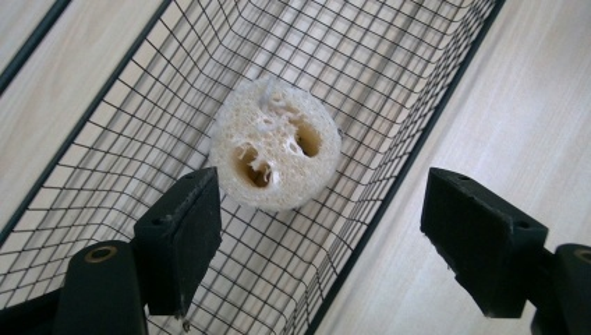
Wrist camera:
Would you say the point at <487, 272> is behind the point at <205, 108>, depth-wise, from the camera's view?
nope
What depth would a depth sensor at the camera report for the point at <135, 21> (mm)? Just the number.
236
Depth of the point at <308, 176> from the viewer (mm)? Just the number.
142
